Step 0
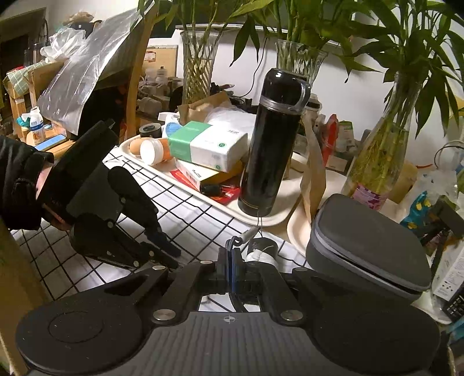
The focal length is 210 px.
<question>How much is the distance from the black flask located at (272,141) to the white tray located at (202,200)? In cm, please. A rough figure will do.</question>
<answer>about 17 cm</answer>
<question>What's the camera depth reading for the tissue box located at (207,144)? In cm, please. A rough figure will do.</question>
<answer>about 38 cm</answer>
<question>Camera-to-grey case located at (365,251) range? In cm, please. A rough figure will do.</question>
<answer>about 23 cm</answer>
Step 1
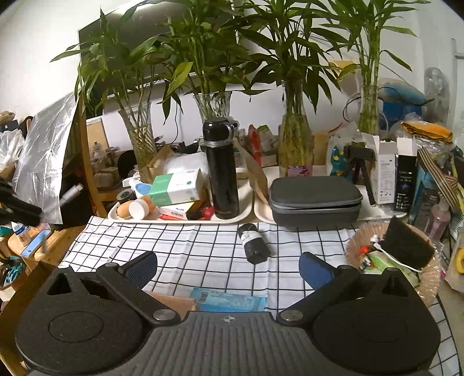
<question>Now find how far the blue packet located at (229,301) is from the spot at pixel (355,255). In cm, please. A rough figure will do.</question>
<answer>about 25 cm</answer>
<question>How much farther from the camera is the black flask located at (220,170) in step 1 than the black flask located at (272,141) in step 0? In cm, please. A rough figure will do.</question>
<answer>19 cm</answer>
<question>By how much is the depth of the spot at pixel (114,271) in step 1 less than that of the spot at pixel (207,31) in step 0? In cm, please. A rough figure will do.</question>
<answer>31 cm</answer>
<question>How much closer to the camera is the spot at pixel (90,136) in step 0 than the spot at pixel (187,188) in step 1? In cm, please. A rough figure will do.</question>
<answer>34 cm</answer>
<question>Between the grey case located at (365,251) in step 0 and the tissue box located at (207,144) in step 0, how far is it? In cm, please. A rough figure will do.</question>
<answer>about 30 cm</answer>
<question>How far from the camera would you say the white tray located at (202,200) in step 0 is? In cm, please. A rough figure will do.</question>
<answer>about 39 cm</answer>
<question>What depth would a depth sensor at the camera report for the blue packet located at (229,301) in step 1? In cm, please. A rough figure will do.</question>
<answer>about 33 cm</answer>
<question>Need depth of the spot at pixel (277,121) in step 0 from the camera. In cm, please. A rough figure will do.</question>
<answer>about 27 cm</answer>
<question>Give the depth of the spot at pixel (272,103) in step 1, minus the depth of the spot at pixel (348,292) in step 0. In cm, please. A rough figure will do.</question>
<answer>91 cm</answer>
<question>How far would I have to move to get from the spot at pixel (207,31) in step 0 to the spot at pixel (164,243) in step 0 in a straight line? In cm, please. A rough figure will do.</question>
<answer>about 47 cm</answer>
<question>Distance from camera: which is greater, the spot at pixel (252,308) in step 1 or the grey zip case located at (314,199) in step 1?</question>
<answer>the grey zip case located at (314,199) in step 1</answer>
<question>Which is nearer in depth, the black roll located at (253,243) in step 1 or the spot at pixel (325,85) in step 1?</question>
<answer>the black roll located at (253,243) in step 1</answer>
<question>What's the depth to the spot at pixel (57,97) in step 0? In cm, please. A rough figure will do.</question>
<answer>about 57 cm</answer>
